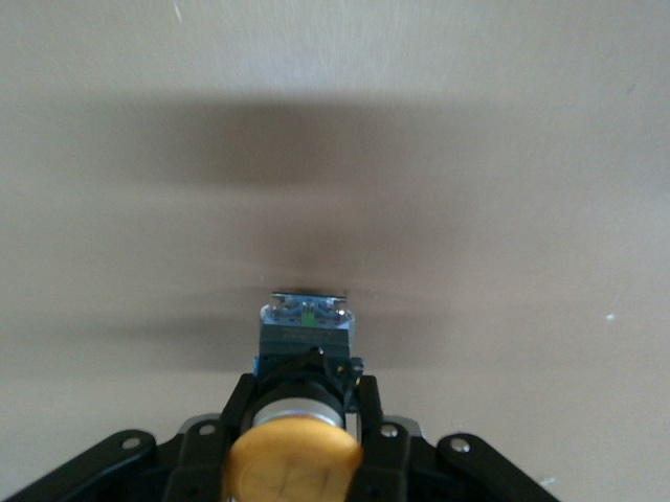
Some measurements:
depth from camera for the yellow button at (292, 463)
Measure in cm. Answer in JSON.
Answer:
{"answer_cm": 10.3}
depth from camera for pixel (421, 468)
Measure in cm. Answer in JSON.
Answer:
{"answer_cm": 10.7}
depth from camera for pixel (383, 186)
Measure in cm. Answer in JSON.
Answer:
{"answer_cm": 16.7}
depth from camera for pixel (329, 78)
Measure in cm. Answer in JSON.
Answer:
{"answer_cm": 15.1}
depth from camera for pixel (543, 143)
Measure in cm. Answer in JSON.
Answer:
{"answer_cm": 16.5}
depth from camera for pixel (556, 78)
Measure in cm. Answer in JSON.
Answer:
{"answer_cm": 15.6}
